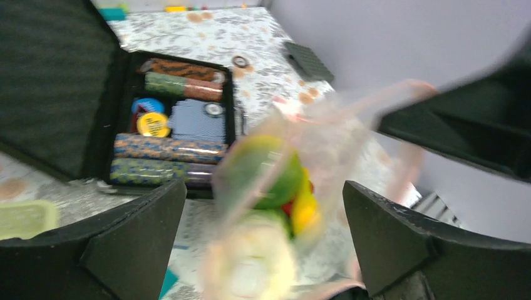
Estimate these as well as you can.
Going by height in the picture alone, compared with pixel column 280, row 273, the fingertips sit higher.
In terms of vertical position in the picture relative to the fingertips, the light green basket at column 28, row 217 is further down.
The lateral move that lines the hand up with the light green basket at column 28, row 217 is 266 mm left.
